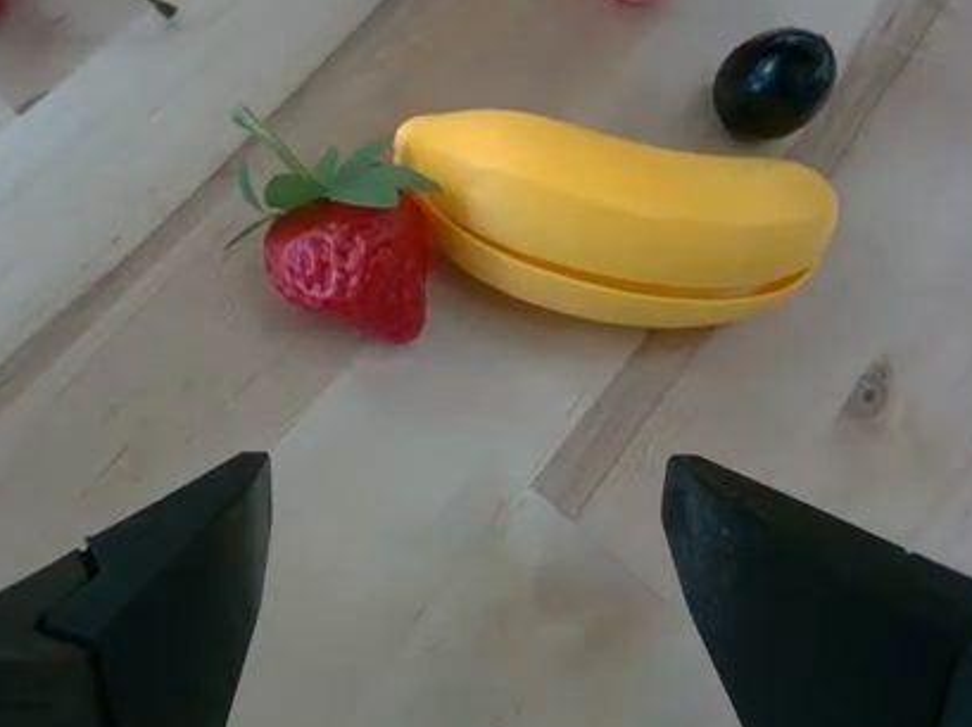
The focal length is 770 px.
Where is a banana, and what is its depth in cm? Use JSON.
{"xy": [619, 229], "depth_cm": 14.1}
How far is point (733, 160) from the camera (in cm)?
15.3
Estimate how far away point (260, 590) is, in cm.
9.8
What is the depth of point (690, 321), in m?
0.155
